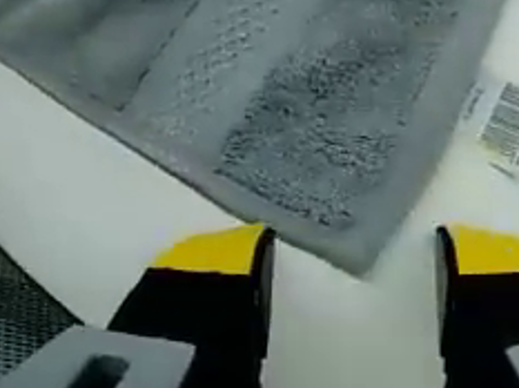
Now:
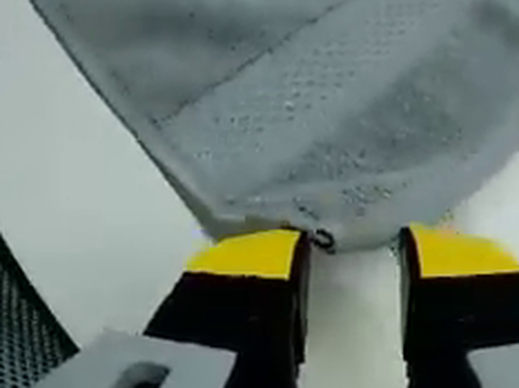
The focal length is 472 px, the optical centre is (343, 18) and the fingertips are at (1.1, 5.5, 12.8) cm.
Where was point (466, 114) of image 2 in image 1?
out of view
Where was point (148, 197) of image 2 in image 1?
[139, 187]
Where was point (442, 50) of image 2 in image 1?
out of view
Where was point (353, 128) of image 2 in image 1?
[315, 29]
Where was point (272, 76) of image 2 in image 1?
[218, 12]
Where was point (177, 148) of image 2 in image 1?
[148, 127]
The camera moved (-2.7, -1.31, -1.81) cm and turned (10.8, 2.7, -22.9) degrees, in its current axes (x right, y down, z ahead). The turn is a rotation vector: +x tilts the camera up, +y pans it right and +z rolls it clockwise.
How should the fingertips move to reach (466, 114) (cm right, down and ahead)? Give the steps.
Match in image 1: out of view, so can't triangulate
Estimated depth ≈ 18.4 cm
Right of the camera ≈ 5.0 cm
Down from the camera ≈ 3.9 cm
Offset = (right, down, depth) − fingertips = (5.0, 3.9, 18.4) − (1.1, 5.5, 12.8) = (3.9, -1.6, 5.6) cm
Would closing now pinch that exact spot? no
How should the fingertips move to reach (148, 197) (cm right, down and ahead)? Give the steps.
Match in image 1: (139, 187)
Lens distortion: significant, but it mostly cancels in the depth
Without the rotation = (139, 187) rotated by (-10.8, -2.7, 22.9) degrees = (23, 188)
Parallax in x = 23 − 148 = -125 px
Pixels from centre = 23 − 343 = -320 px
Depth = (focal length × move right − pixels from centre × move ahead) / parallax = (472 × (-2.7) − (-320) × (-1.81)) / (-125) = (-1274.4 − 579.2) / (-125) = -1853.6 / (-125) = 14.8 cm
Right of the camera ≈ -6.9 cm
Down from the camera ≈ 6.4 cm
Offset = (right, down, depth) − fingertips = (-6.9, 6.4, 14.8) − (1.1, 5.5, 12.8) = (-8.0, 0.9, 2.0) cm
Would closing now pinch that exact spot? no
